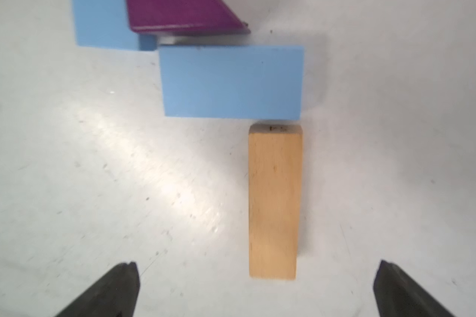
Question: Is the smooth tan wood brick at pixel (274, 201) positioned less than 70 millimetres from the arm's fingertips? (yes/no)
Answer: Yes

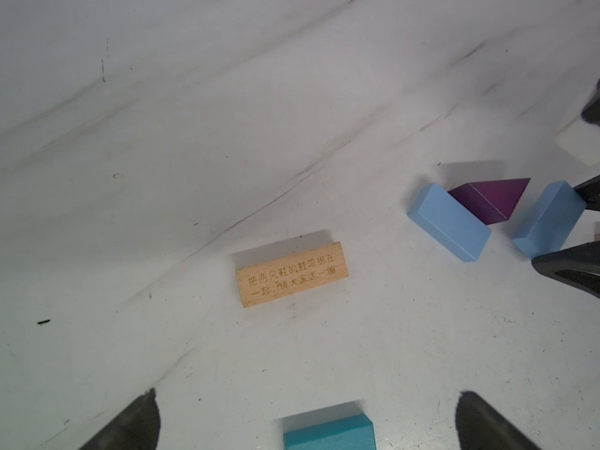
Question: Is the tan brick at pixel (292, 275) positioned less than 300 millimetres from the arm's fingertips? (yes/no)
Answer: Yes

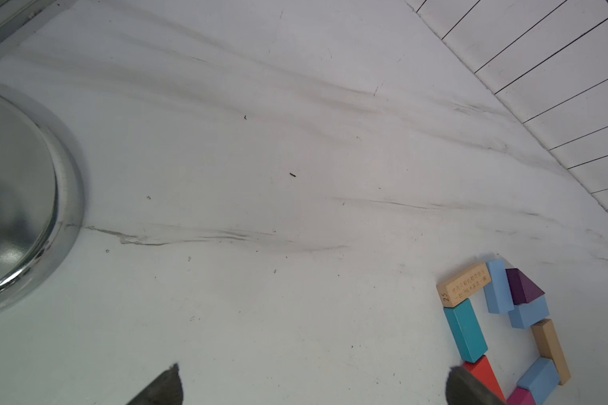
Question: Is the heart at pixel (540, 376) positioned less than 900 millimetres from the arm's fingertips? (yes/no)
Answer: Yes

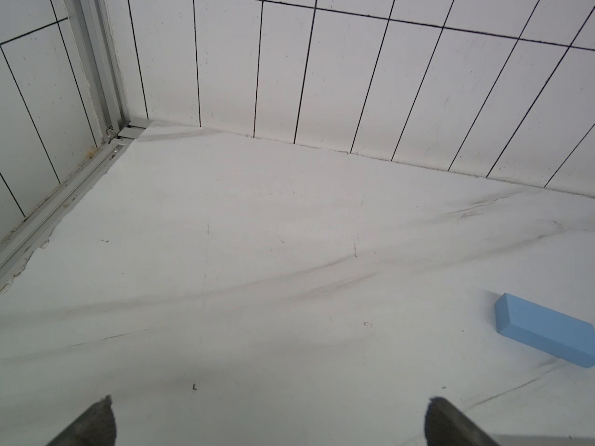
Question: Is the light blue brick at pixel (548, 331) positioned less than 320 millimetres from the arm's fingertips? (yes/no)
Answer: Yes

